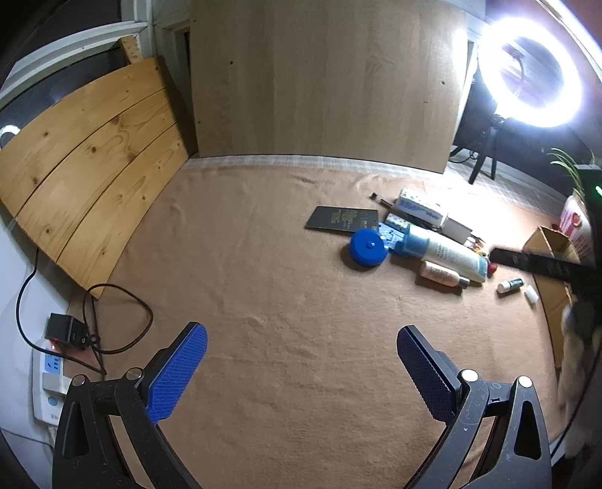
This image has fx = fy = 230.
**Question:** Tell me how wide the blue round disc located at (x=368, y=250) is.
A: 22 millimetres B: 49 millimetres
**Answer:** B: 49 millimetres

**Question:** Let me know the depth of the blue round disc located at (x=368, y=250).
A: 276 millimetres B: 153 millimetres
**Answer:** A: 276 millimetres

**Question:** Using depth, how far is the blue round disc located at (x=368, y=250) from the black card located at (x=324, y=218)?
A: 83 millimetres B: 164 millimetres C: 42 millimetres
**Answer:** A: 83 millimetres

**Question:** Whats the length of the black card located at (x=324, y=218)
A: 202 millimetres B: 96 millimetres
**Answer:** B: 96 millimetres

